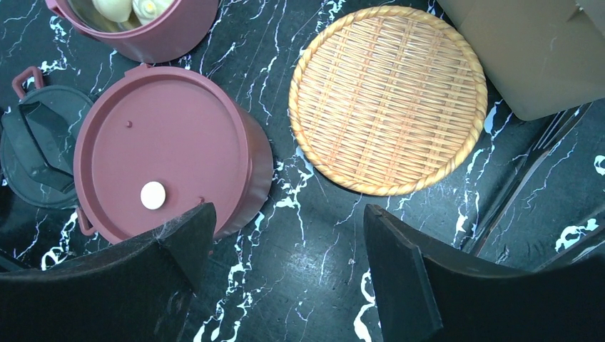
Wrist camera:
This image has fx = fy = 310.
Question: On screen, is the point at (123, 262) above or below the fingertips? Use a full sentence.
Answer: In the camera image, the point at (123, 262) is below the fingertips.

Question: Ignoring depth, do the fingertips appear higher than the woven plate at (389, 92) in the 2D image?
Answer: No.

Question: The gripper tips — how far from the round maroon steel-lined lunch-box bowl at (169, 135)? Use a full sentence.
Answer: Distance from the claw tips to the round maroon steel-lined lunch-box bowl at (169, 135) is estimated at 14.4 centimetres.

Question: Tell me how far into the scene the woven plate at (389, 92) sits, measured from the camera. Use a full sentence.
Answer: The camera is separated from the woven plate at (389, 92) by 29.7 centimetres.

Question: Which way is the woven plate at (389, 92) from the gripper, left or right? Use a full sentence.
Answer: Relative to my fingers, the woven plate at (389, 92) is on my right.

